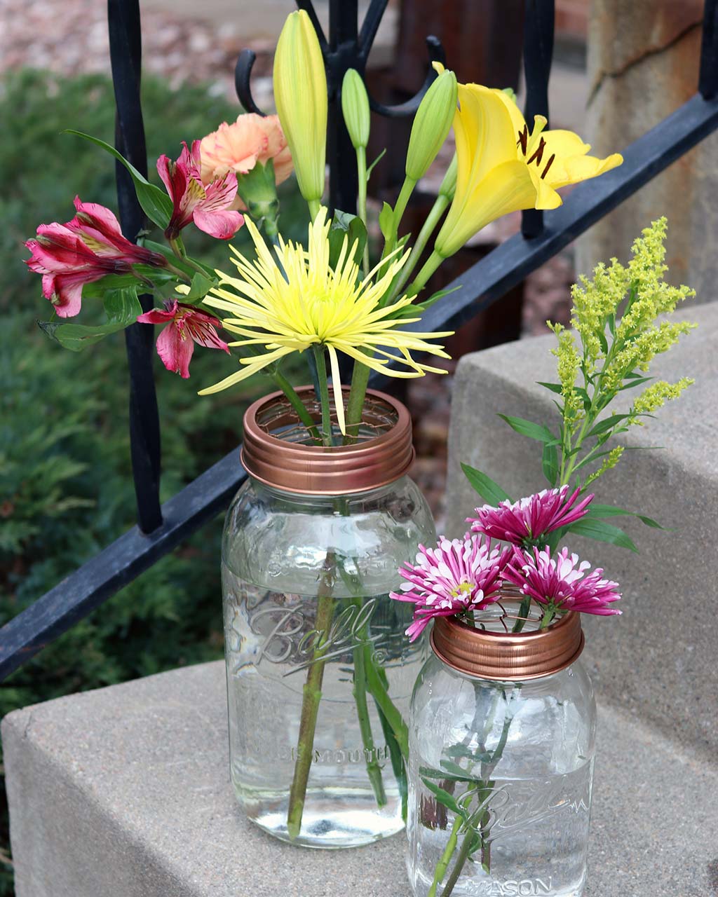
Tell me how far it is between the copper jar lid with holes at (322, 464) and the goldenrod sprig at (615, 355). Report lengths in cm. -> 15.7 cm
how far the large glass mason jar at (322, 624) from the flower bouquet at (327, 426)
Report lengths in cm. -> 10.9 cm
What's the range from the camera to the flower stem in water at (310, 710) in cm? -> 95.4 cm
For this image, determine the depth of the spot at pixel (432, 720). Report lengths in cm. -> 91.3 cm
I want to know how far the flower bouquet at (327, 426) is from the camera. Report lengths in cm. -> 91.1 cm
